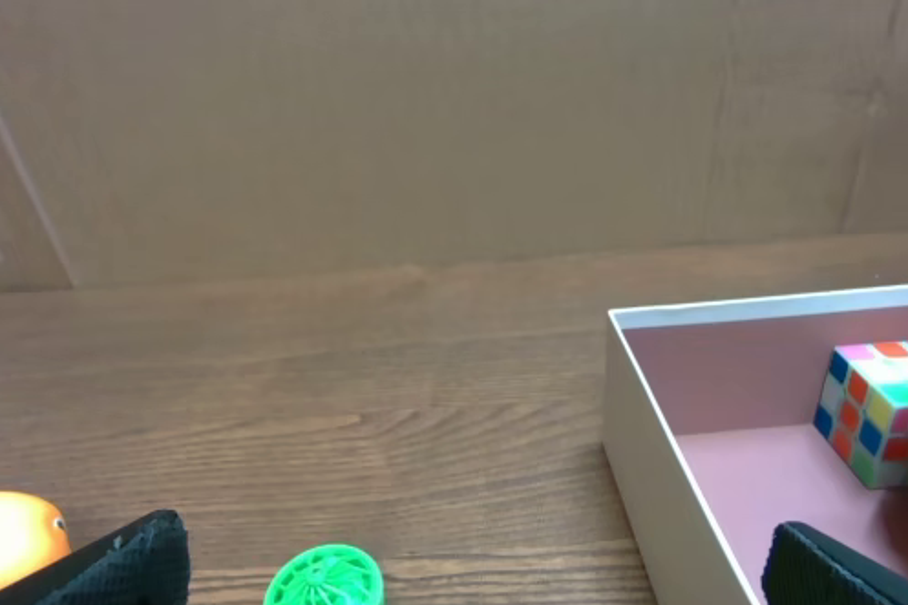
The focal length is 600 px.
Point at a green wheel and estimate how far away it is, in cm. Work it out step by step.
Position in the image: (326, 591)
Edge pixels: (265, 601), (384, 601)
Apparent size = 384 - 265 = 119 px
True size: about 5.2 cm
Distance = focal length * true size / apparent size = 600 * 5.2 / 119 = 26.2 cm
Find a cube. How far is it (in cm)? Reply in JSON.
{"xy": [877, 375], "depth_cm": 30.7}
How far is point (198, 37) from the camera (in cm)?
49.9
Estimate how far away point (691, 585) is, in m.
0.214
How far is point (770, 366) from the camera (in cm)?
33.7
